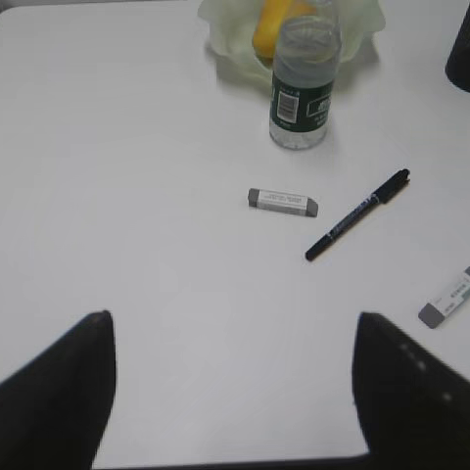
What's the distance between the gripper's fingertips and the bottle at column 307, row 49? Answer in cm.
34.7 centimetres

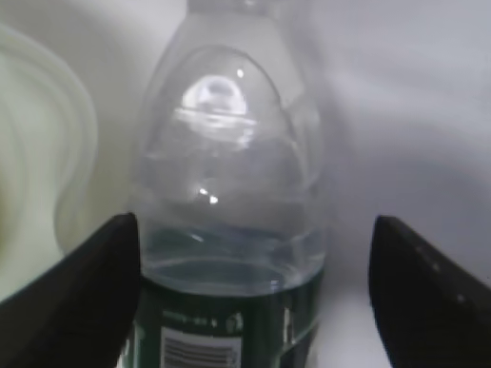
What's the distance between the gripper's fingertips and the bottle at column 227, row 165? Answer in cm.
4.1 centimetres

